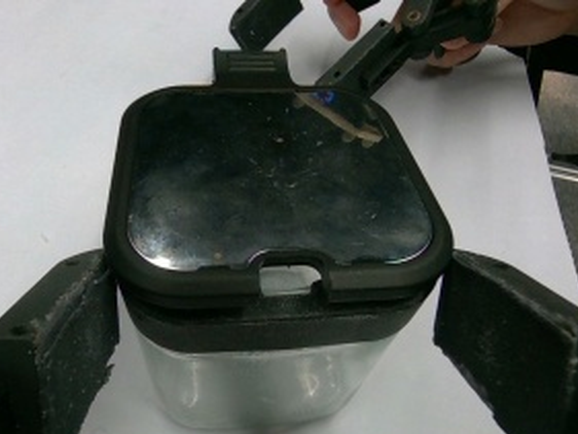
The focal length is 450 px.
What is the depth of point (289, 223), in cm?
8.0
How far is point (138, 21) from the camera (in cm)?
32.1
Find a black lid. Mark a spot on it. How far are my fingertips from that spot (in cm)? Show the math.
Where the fingertips would meet: pixel (276, 276), depth: about 11.4 cm
Black lid: pixel (266, 177), depth: about 8.7 cm
Forward = object depth - fingertip depth = 8.7 - 11.4 = -2.7 cm
Right of the fingertips: about -0.4 cm
Down from the fingertips: about -2.1 cm
Total distance = sqrt(forward^2 + right^2 + down^2) = sqrt((-2.7)^2 + (-0.4)^2 + (-2.1)^2) = 3.4 cm
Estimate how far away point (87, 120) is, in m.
0.256
